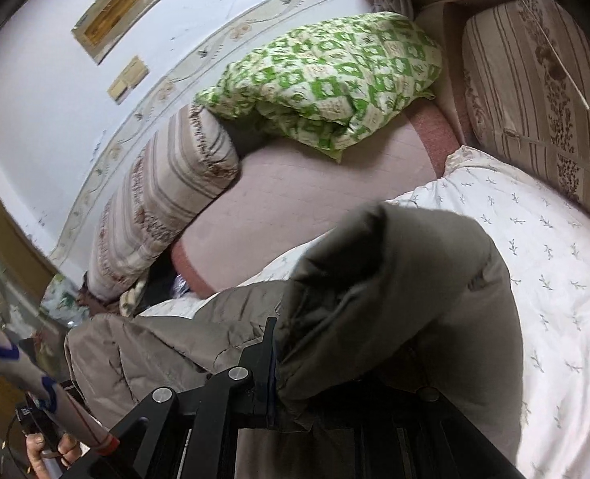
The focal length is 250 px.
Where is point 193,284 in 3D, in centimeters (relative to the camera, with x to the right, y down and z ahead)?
(-28.6, 12.4, 65.3)

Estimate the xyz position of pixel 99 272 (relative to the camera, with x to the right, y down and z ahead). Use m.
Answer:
(-0.675, 0.098, 0.659)

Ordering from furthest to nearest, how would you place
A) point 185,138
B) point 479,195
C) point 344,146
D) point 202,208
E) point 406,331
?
point 202,208 > point 185,138 > point 344,146 > point 479,195 > point 406,331

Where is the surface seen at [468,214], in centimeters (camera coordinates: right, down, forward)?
(27.9, -4.7, 33.0)

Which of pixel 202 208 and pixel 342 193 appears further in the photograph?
pixel 202 208

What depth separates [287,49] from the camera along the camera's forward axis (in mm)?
377

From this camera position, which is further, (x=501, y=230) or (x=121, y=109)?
(x=121, y=109)

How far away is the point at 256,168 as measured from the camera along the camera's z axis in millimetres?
568

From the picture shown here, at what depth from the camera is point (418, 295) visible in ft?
0.21

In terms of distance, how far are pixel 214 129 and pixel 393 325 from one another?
58.3 cm

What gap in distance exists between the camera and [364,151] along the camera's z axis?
468 mm

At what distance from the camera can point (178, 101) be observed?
636 mm

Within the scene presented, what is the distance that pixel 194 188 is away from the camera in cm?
54.1

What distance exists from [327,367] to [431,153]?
1.724ft

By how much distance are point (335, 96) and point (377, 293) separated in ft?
1.23

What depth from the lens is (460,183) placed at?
0.39m

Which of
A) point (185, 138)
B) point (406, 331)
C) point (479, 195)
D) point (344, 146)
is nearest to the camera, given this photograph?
point (406, 331)

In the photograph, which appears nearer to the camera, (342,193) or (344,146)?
(344,146)

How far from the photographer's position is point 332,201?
20.18 inches

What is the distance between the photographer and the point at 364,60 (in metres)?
0.34

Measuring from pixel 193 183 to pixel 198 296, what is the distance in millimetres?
336

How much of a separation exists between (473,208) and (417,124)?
221mm

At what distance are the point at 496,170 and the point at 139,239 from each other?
868 millimetres
